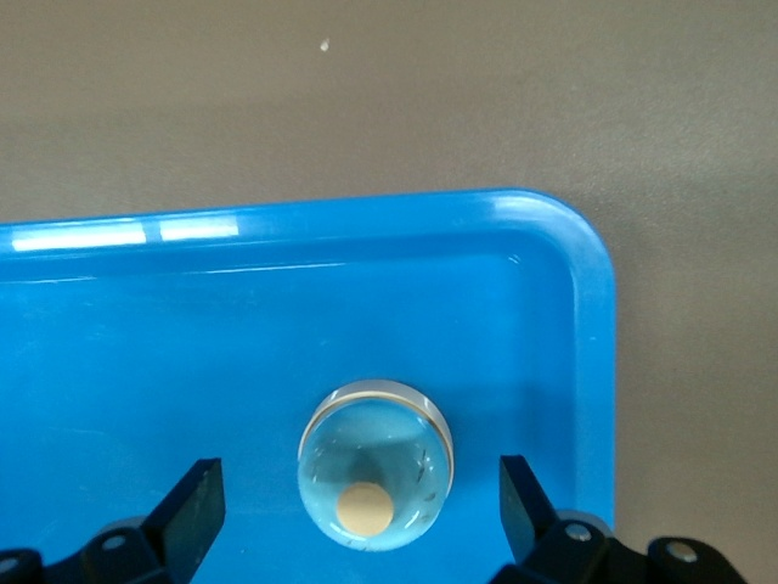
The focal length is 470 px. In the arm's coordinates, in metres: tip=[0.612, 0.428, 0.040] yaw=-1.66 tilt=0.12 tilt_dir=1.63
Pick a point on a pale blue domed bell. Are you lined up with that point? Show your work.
Pale blue domed bell: at (377, 477)
Where the gripper would land: (362, 459)
Offset right in the image ≈ 0.006 m
Offset up in the image ≈ -0.006 m
Image right, in the arm's axes = (cos(yaw), sin(yaw)) = (cos(-1.66), sin(-1.66)) = (-0.089, -0.996)
Image up, in the arm's axes = (-sin(yaw), cos(yaw)) = (0.996, -0.089)
Move = offset right · image right + offset up · image up = 0.006 · (-0.089, -0.996) + (-0.006) · (0.996, -0.089) = (-0.007, -0.005) m
Target = tip + move = (0.612, 0.428) + (-0.007, -0.005) = (0.605, 0.423) m
Distance to move = √((-0.007)² + (-0.005)²) = 0.009 m
Lined up (within 0.02 m)? 0.009 < 0.02, so yes
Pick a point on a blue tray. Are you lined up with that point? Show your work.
Blue tray: at (243, 353)
Where the gripper would land: (362, 459)
Offset right in the image ≈ -0.057 m
Offset up in the image ≈ 0.030 m
Image right, in the arm's axes = (cos(yaw), sin(yaw)) = (cos(-1.66), sin(-1.66)) = (-0.089, -0.996)
Image up, in the arm's axes = (-sin(yaw), cos(yaw)) = (0.996, -0.089)
Move = offset right · image right + offset up · image up = -0.057 · (-0.089, -0.996) + 0.030 · (0.996, -0.089) = (0.035, 0.054) m
Target = tip + move = (0.612, 0.428) + (0.035, 0.054) = (0.647, 0.482) m
Distance to move = √(0.035² + 0.054²) = 0.064 m
Lined up (within 0.02 m)? 0.064 ≥ 0.02, so no
